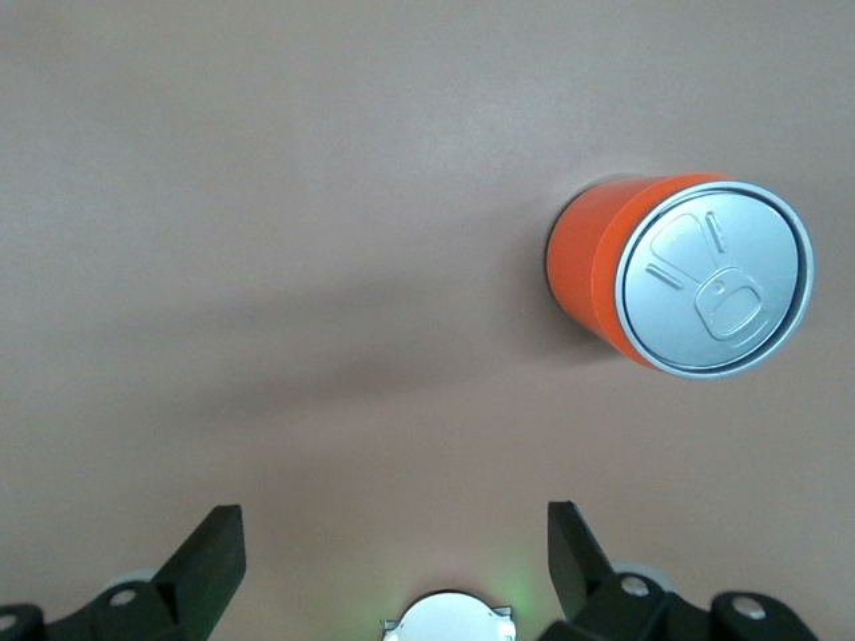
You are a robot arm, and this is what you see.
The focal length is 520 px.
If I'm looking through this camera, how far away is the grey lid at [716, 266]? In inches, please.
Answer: approximately 16.6in
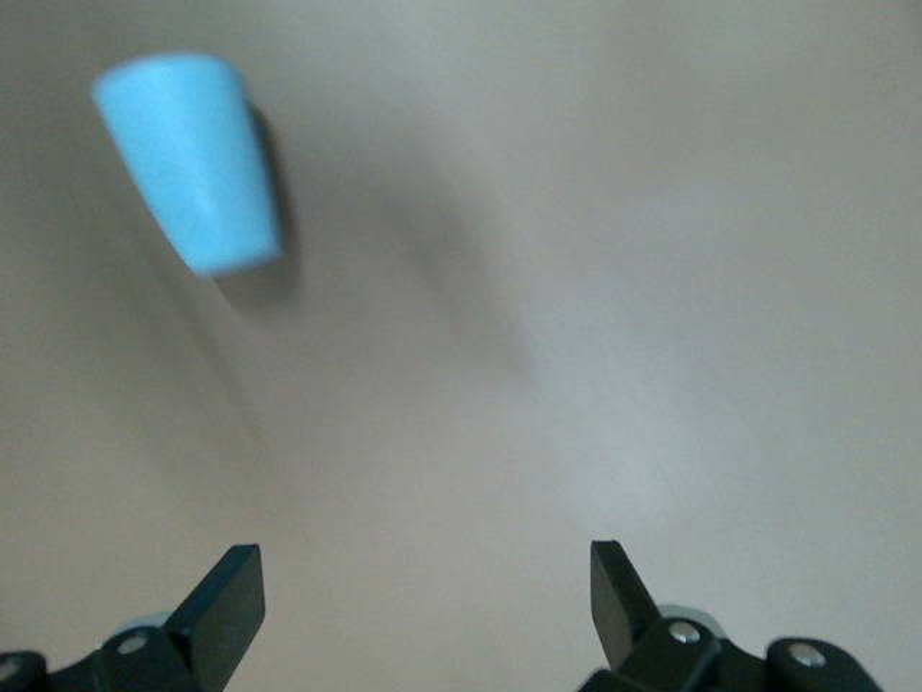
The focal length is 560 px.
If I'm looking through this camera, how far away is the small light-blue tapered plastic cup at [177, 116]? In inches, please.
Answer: approximately 11.2in
